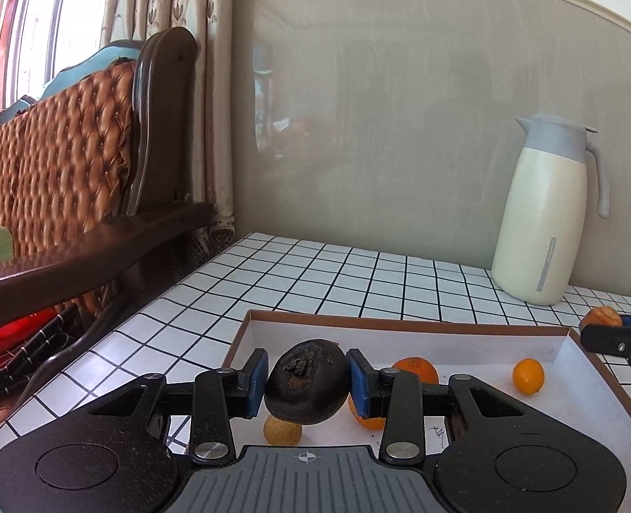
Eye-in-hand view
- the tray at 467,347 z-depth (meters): 0.270
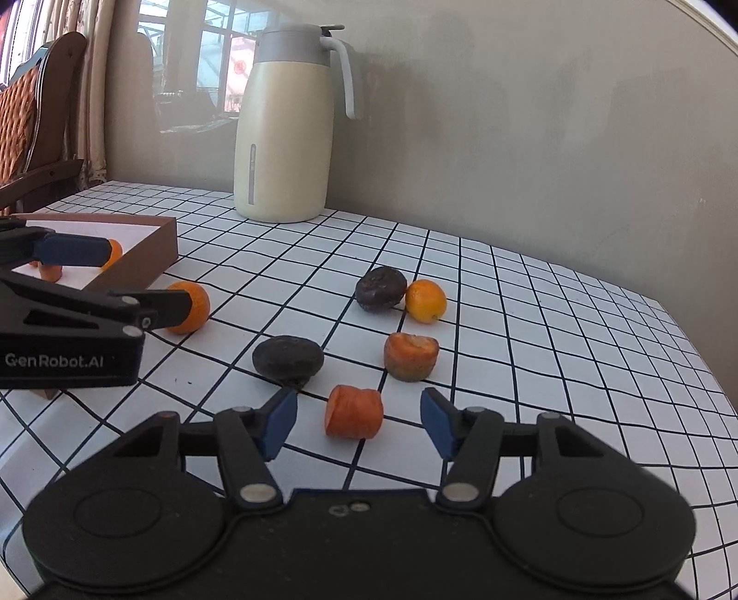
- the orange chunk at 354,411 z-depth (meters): 0.166
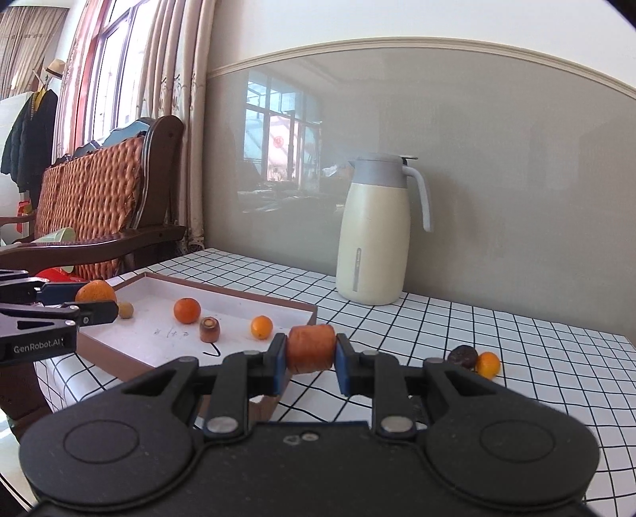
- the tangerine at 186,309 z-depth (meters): 0.414
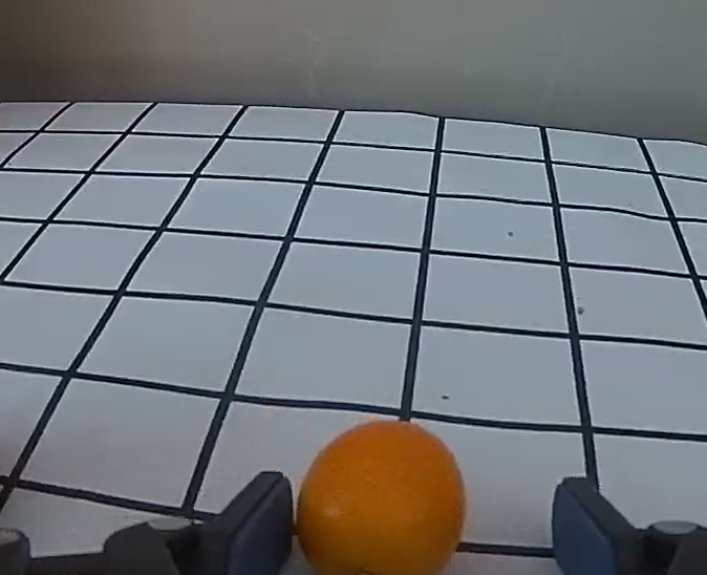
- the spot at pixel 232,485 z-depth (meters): 0.171
